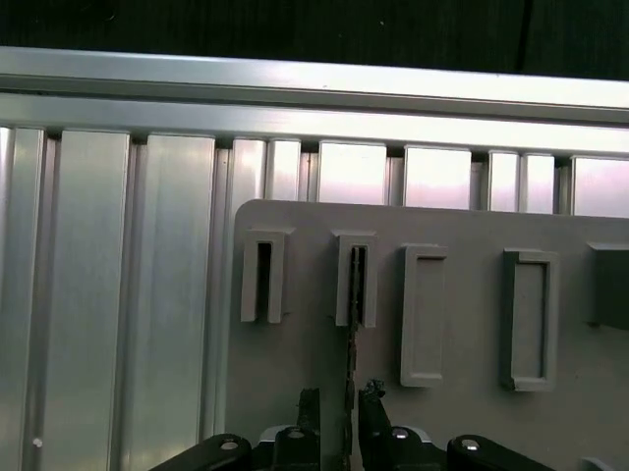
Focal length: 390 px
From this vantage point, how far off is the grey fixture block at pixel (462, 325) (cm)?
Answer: 17.1 cm
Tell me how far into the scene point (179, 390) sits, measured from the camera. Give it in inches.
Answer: 6.9 in
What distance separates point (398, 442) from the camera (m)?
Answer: 0.108 m
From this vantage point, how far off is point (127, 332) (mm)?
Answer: 176 mm
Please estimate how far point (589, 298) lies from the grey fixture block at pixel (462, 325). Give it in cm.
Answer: 5.8 cm
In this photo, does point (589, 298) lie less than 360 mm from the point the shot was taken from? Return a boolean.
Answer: True
